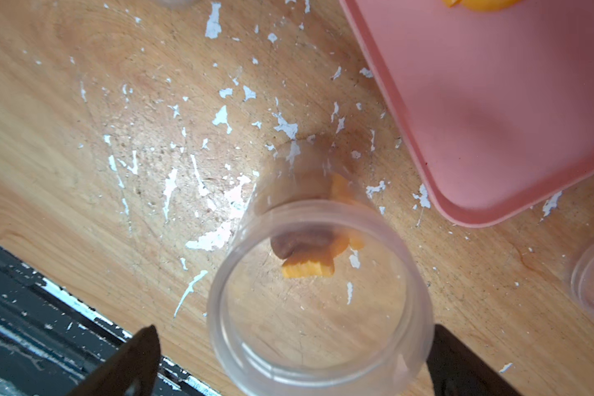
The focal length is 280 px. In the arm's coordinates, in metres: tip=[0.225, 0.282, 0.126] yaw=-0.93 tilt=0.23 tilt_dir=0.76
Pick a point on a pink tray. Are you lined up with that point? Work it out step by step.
Pink tray: pixel (528, 93)
Spot straight below the gripper: (299, 219)
Gap right in the image: about 0.145 m
Gap up in the image: about 0.082 m
Image right, in the arm's axes = (cos(yaw), sin(yaw)) = (cos(-0.93), sin(-0.93)) = (0.598, -0.802)
Image up, in the arm's axes = (-sin(yaw), cos(yaw)) = (0.802, 0.598)
Move = gap right * image right + gap up * image up = 0.145 * (0.598, -0.802) + 0.082 * (0.802, 0.598) = (0.152, -0.067) m
Goal = tip + move = (0.225, 0.282) + (0.152, -0.067) = (0.377, 0.215) m
Distance to move = sqrt(0.152^2 + (-0.067)^2) = 0.166 m
Lined up (within 0.02 m)? 0.166 >= 0.02, so no
